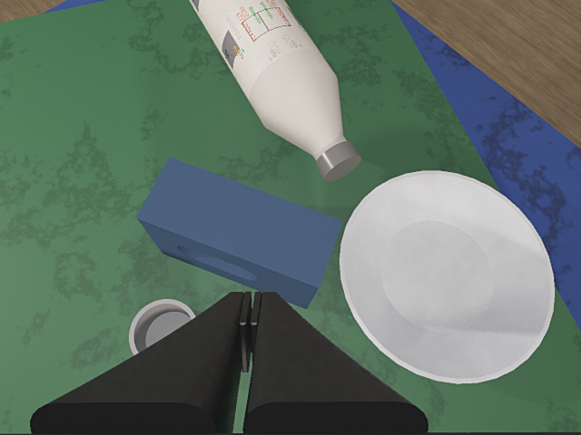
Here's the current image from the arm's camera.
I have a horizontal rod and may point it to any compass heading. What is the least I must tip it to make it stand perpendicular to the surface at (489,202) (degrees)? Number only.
55
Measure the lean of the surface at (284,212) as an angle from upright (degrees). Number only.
90
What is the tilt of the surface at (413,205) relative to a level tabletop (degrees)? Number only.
32
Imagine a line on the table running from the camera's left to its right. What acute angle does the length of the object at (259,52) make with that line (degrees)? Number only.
62
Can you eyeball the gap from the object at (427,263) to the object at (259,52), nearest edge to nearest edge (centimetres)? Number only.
2
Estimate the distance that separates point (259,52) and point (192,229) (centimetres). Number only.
14
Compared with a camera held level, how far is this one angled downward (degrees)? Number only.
69
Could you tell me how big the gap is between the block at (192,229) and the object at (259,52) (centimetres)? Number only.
4
